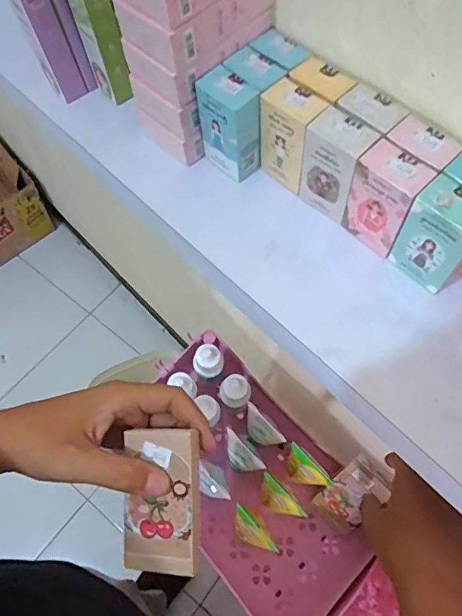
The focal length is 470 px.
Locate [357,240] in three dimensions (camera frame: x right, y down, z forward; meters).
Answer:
(0.106, -0.056, 0.390)

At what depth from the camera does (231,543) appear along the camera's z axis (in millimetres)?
514

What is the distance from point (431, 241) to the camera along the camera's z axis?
33.0cm

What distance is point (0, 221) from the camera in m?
1.364

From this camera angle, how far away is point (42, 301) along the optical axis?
1.474 m

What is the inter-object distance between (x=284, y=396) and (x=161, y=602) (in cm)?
62.6

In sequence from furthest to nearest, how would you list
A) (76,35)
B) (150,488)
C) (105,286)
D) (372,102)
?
1. (105,286)
2. (76,35)
3. (372,102)
4. (150,488)

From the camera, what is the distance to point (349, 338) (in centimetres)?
35.9

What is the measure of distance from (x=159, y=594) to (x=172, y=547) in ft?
3.258

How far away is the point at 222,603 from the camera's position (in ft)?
3.759

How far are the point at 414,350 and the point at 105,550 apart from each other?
1.151 metres

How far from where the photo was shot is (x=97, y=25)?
41.0cm

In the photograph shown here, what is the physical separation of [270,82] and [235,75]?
2.8 centimetres

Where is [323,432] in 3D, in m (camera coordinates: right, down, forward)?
(0.180, 0.242, 0.906)

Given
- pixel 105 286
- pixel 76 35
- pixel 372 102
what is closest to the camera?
pixel 372 102

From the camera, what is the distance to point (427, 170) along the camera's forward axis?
31.6 centimetres

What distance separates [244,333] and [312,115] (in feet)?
2.292

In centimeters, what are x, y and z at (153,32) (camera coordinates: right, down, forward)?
(-5.5, -19.6, 33.3)

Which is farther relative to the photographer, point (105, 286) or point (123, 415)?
point (105, 286)

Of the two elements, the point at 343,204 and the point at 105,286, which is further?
the point at 105,286

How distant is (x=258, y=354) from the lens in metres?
1.013

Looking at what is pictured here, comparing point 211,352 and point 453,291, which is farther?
point 211,352

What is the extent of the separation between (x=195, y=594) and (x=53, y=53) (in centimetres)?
118.9
